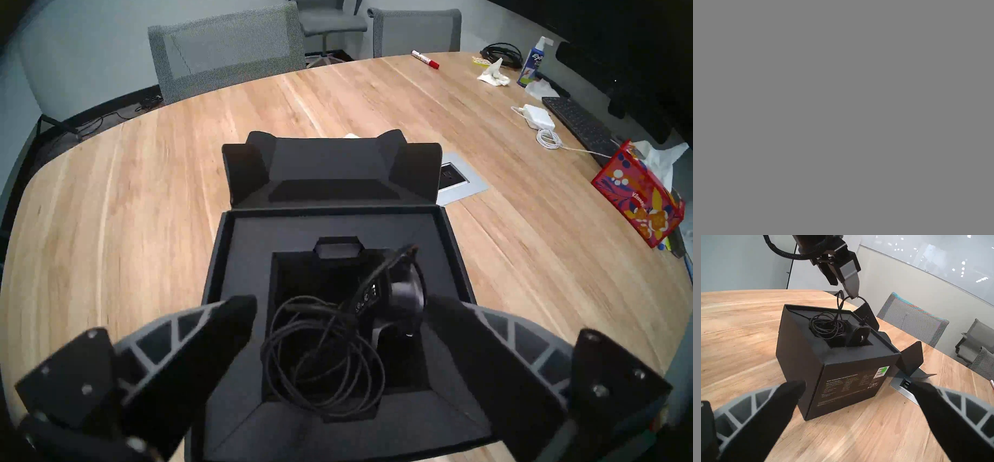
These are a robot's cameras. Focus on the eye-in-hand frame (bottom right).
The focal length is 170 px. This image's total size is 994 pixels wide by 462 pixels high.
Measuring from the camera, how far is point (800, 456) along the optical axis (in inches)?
11.05

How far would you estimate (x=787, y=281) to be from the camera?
2.12 meters

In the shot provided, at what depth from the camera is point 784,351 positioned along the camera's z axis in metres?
0.41

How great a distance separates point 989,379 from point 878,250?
2.54 m

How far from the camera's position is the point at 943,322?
3.288 feet

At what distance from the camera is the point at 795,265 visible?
6.593 ft

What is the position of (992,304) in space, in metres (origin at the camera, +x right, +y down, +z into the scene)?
(2.014, -0.595, 1.956)

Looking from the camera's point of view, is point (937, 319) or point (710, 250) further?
point (710, 250)

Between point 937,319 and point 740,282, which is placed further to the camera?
point 740,282

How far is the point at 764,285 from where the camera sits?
6.919 feet

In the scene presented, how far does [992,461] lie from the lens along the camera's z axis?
0.04m

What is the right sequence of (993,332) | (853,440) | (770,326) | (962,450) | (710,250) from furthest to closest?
(993,332)
(710,250)
(770,326)
(853,440)
(962,450)

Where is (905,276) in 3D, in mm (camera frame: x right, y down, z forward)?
(915, -1142, 2498)

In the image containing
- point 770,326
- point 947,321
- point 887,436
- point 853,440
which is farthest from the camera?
point 947,321

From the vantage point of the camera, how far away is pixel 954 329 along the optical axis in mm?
2324

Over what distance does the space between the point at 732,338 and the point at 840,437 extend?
0.40 metres

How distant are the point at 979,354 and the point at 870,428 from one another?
945mm

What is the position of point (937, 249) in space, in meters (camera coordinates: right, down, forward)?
(1.312, -1.444, 2.133)

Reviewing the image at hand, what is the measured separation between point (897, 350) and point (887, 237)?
278.4 cm

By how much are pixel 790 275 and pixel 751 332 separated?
1.83 m

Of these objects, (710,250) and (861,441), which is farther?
(710,250)

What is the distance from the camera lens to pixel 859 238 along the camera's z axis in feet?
8.38
